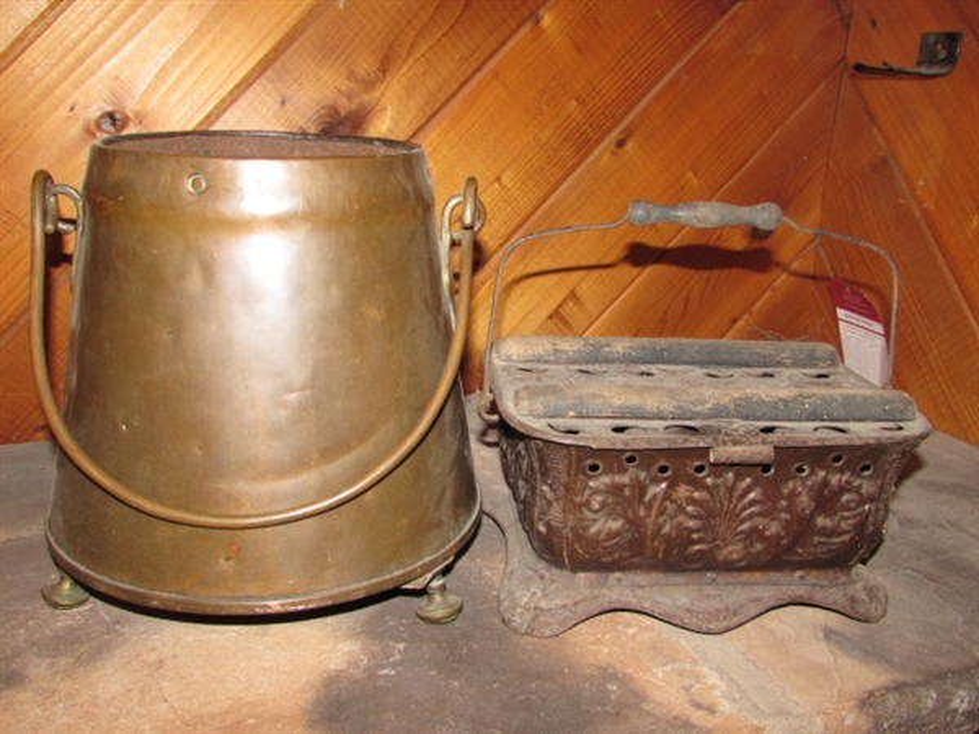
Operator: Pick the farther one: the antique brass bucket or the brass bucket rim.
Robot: brass bucket rim
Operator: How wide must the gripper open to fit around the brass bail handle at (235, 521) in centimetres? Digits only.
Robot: 25.0
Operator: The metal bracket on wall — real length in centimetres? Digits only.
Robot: 8.9
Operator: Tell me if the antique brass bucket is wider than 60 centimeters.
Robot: No.
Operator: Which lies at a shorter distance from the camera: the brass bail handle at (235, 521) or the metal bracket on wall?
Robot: brass bail handle
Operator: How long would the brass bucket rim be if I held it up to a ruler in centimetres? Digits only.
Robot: 22.1
